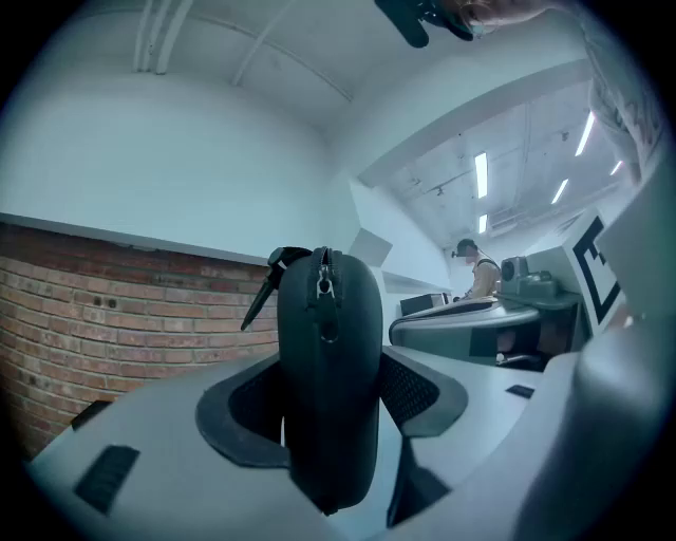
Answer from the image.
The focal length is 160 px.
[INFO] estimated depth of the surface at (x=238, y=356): 23.1 in.
